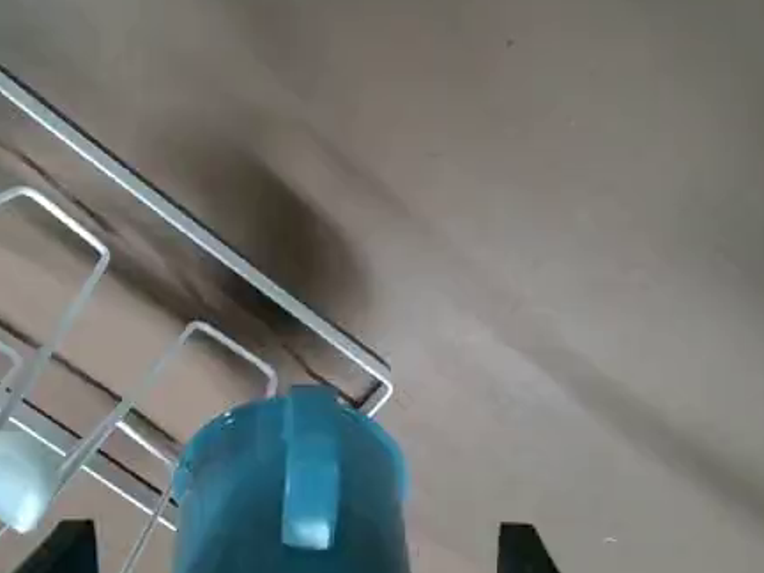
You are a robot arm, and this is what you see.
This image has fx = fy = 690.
What do the fingertips have to move, sideways, up/down and forward/back, to reach the blue cup at (292, 568)?
Answer: 0.002 m to the left, 0.009 m down, 0.002 m forward
What's the distance from the claw tips to the cup rack at (179, 220)?
Answer: 0.180 m
